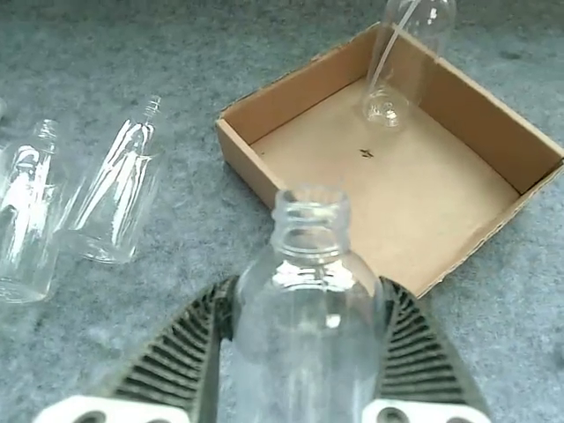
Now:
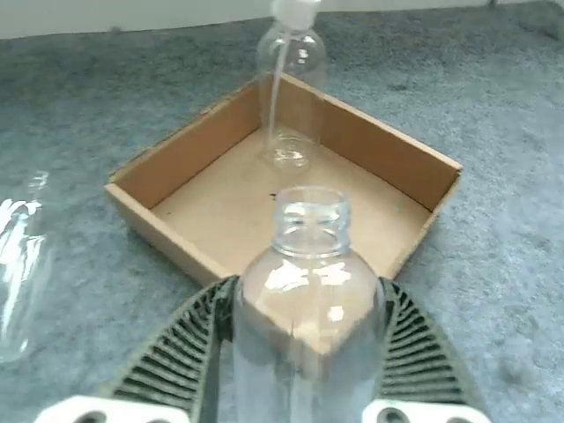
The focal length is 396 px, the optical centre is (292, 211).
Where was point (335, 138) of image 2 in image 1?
[434, 103]
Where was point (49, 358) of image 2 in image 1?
[151, 264]
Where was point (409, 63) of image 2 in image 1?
[527, 29]
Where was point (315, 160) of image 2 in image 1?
[409, 122]
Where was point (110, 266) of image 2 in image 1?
[206, 194]
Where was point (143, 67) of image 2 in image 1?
[250, 0]
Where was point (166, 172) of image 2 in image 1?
[265, 114]
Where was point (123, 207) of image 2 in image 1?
[227, 143]
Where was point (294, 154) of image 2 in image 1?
[389, 113]
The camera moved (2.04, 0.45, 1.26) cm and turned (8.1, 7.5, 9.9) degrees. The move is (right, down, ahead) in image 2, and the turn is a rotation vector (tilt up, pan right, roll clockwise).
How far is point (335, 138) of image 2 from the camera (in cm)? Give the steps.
In image 1: (434, 103)
Lens distortion: small
With the camera's turn undone = (434, 103) rotated by (-8.1, -7.5, -9.9) degrees = (360, 147)
Disparity in x = 360 − 335 = 25 px
Pixels from centre = 360 − 292 = 68 px
Depth = (focal length × move right − pixels from centre × move ahead) / disparity = (396 × 2.04 − 68 × 1.26) / 25 = (807.84 − 85.68) / 25 = 722.16 / 25 = 28.9 cm
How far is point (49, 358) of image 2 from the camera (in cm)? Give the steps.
In image 1: (151, 264)
Lens distortion: small
With the camera's turn undone = (151, 264) rotated by (-8.1, -7.5, -9.9) degrees = (101, 358)
Disparity in x = 101 − 49 = 52 px
Pixels from centre = 101 − 292 = -191 px
Depth = (focal length × move right − pixels from centre × move ahead) / disparity = (396 × 2.04 − (-191) × 1.26) / 52 = (807.84 − (-240.66)) / 52 = 1048.5 / 52 = 20.2 cm
